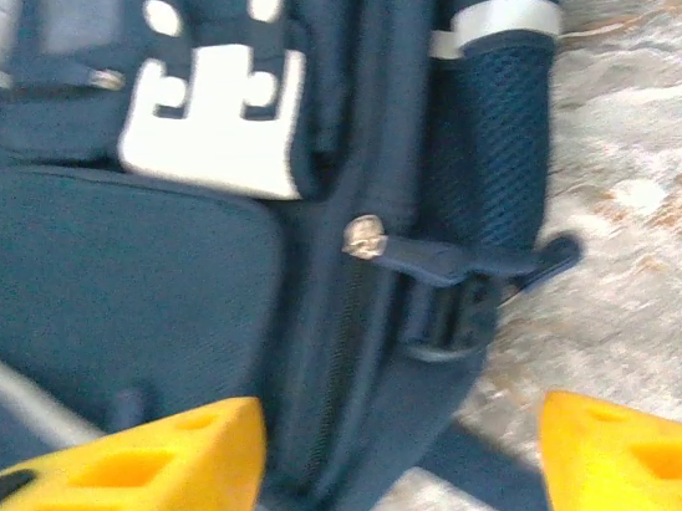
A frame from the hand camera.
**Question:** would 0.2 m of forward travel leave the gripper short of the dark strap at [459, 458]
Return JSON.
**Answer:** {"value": false}

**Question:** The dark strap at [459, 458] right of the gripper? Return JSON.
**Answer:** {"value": true}

